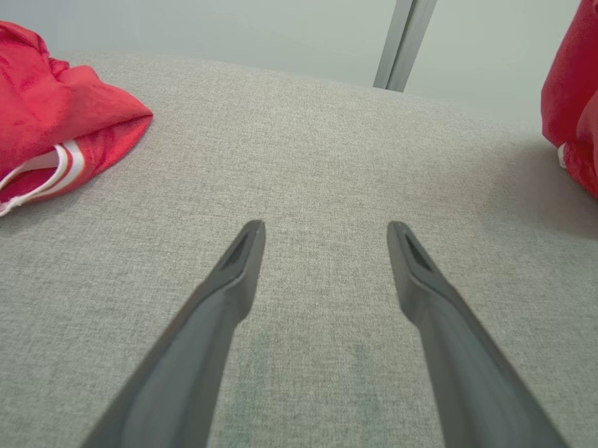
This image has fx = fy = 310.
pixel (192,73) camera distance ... 33 cm.
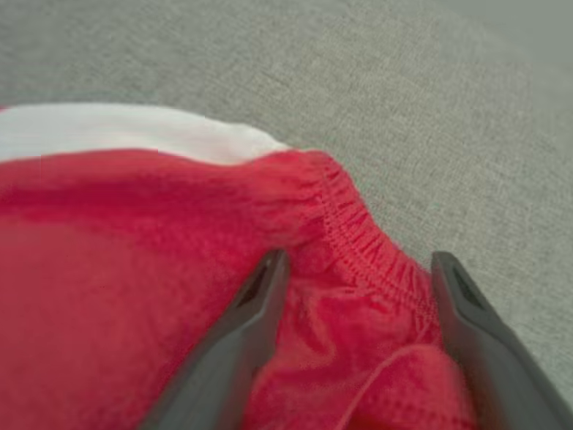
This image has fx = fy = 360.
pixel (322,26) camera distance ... 17 cm.
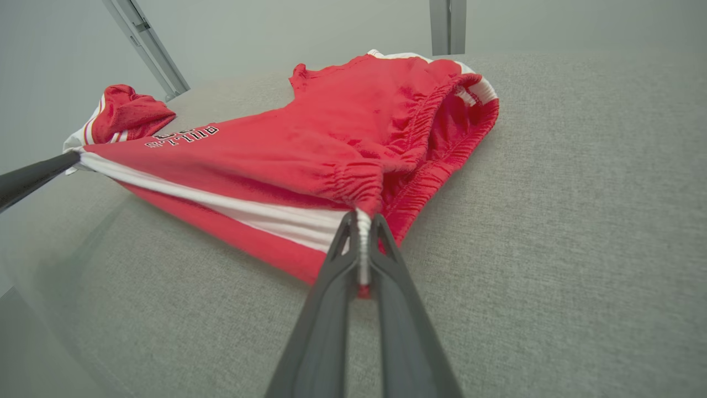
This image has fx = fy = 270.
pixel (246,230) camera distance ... 16 cm.
